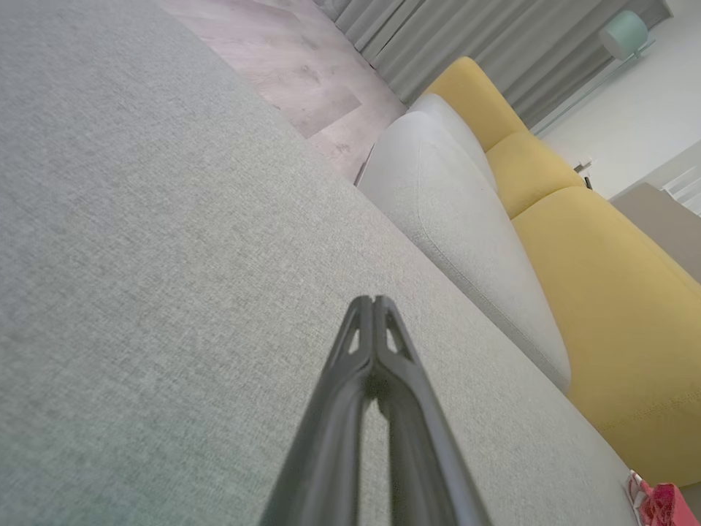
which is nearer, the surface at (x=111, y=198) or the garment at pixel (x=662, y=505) the surface at (x=111, y=198)
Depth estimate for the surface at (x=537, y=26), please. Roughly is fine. 292 cm
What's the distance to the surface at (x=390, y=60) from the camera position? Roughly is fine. 327 cm
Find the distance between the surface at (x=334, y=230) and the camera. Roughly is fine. 28 cm
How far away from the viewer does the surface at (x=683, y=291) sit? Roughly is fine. 78 cm
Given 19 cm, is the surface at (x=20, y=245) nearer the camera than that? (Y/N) Y
